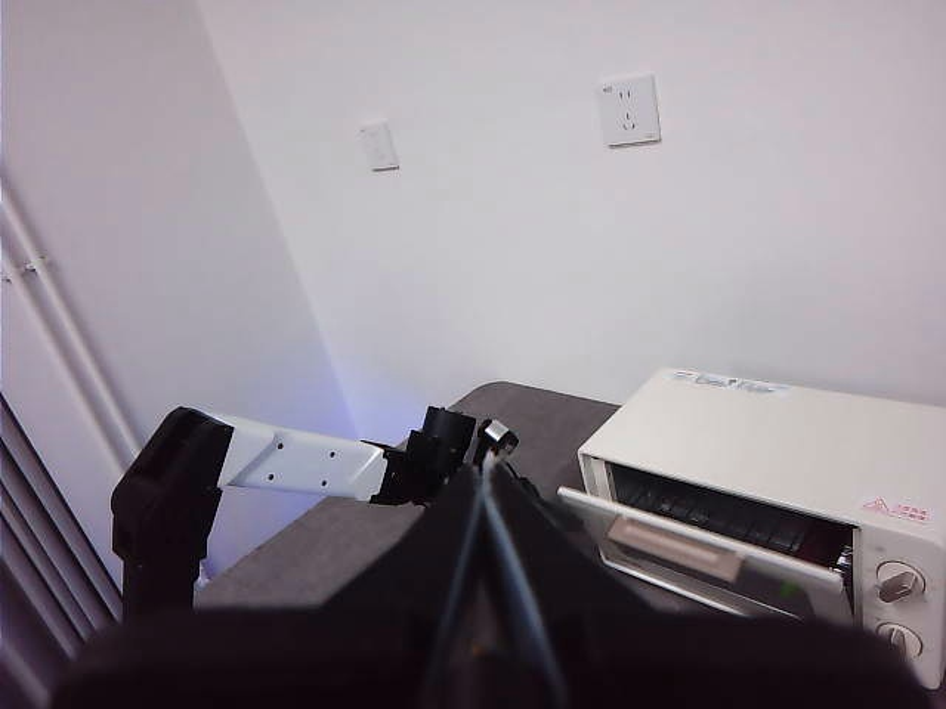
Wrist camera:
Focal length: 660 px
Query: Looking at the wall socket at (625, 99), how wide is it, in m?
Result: Somewhere near 0.081 m.
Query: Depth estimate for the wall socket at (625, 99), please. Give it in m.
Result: That's 0.900 m.
